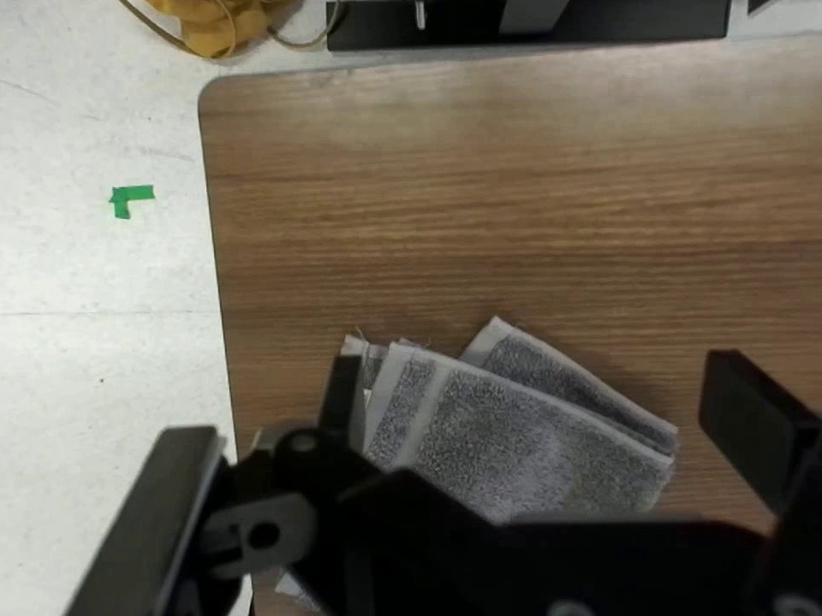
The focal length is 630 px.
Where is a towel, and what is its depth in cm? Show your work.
Location: (515, 427)
Opposite edges: (345, 346), (657, 498)
Span in the image = sqrt((657 - 345)^2 + (498 - 346)^2) = 347 px
Actual span: about 20.8 cm
Distance from the camera = focal length * actual span / span in the image = 630 * 20.8 / 347 = 37.8 cm
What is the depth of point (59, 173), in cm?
104.1
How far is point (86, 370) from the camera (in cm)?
110.5
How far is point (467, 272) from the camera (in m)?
0.362
